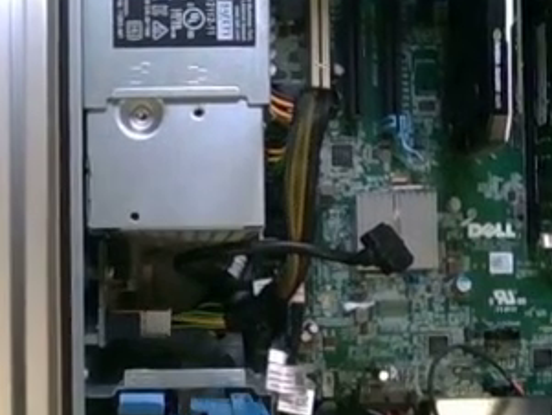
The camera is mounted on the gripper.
Q: What depth would a depth sensor at the camera report for the point at (2, 276)?
A: 408 millimeters
Q: How long would a straight line from the point at (373, 395) to the point at (353, 314) be?
A: 46 millimeters
Q: ok so the point at (145, 412) and the point at (351, 41), which one is further away from the camera in this shot
A: the point at (351, 41)
Q: Between the point at (24, 50) and the point at (541, 316), how far is it?
A: 336 millimeters
Q: Determine whether the point at (541, 316) is positioned at a distance of less than 210 millimeters from the camera. Answer yes or no.
A: no
Q: How far apart, point to point, are the point at (2, 276) and the point at (145, 412)?
A: 198 millimeters
Q: From the camera, how far is the point at (373, 395)?
A: 404 millimeters
